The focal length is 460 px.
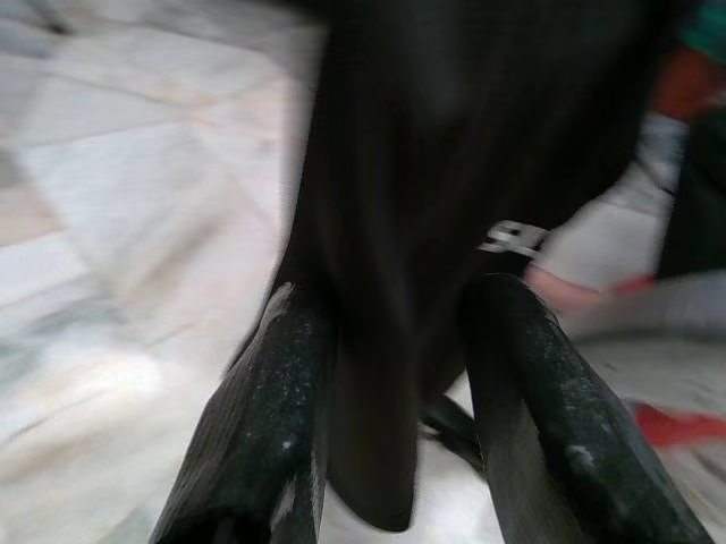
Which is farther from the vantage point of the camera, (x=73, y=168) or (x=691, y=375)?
(x=73, y=168)

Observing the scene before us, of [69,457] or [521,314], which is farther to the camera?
[69,457]

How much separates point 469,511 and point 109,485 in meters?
0.528

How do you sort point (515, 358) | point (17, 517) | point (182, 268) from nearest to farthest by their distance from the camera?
1. point (515, 358)
2. point (17, 517)
3. point (182, 268)

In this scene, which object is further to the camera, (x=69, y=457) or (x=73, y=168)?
(x=73, y=168)

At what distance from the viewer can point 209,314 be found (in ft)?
2.642

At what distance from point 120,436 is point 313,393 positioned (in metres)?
0.755

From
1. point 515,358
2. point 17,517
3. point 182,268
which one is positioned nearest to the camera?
point 515,358

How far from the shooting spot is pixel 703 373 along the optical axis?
0.284 metres

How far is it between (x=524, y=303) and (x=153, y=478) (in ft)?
2.423

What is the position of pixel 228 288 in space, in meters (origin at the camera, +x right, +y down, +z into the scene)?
(-0.249, 0.029, 0.834)

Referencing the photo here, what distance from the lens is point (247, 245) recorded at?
882 mm

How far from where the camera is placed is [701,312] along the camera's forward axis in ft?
0.914

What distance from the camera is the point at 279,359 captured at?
0.064 metres

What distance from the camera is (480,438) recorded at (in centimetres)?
8.2

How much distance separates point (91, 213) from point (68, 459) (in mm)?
435

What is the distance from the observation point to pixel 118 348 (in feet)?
2.458

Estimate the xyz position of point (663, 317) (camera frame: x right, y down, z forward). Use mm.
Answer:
(197, 30, 300)

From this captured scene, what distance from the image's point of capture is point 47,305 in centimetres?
76.5

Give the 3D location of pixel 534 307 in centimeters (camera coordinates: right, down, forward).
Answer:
(2.9, 0.6, 7.8)

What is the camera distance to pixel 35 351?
72.3cm

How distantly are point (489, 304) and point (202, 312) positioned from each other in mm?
789

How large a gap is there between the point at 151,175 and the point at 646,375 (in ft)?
2.949
